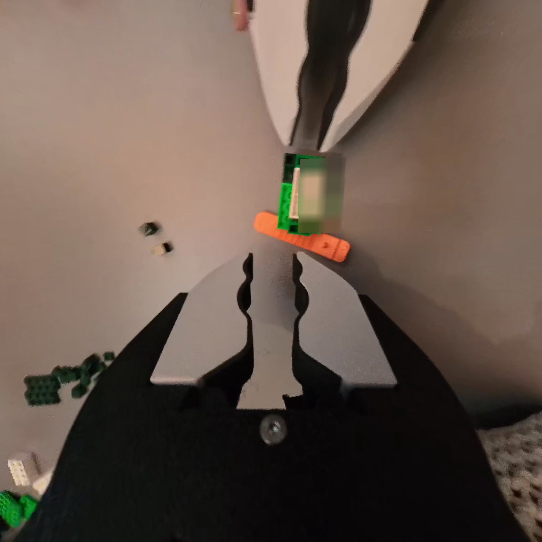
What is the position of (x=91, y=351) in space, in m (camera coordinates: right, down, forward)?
(-0.169, 0.076, 0.214)

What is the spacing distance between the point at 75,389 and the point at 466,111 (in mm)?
386

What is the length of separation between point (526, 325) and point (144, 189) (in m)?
0.314

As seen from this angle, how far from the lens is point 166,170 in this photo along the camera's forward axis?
17.2cm

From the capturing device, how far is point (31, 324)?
21.2 centimetres

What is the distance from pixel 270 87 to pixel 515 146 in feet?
0.548

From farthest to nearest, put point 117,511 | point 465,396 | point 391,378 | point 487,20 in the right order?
point 465,396 > point 487,20 > point 391,378 > point 117,511

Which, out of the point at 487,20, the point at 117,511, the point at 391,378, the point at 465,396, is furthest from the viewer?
the point at 465,396

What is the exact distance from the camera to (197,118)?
162 millimetres

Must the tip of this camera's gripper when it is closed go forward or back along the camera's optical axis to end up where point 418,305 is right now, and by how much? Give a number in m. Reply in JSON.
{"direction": "forward", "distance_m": 0.036}

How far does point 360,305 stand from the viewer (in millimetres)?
89

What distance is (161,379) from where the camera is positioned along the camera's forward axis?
6.3cm

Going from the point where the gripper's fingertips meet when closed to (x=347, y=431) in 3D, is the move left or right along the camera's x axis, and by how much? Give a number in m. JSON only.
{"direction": "right", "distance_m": 0.017}

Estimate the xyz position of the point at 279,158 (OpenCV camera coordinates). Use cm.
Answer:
(0.6, -8.1, 16.4)

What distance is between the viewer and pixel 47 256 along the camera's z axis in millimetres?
195

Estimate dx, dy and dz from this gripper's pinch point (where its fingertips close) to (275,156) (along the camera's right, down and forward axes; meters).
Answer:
(0.003, -0.074, 0.020)

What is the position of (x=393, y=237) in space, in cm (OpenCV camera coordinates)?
(9.2, -2.5, 17.1)

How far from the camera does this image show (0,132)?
17.4cm

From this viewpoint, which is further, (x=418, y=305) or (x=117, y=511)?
(x=418, y=305)

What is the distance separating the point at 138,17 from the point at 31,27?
0.253ft

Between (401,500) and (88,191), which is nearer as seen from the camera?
(401,500)

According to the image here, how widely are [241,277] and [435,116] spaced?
16.9 centimetres

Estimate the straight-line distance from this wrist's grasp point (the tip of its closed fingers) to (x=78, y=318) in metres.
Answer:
0.193

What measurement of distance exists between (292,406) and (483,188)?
23.0 centimetres

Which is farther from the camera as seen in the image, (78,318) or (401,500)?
(78,318)

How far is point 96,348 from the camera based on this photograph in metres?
0.213

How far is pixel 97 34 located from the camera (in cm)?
15.4
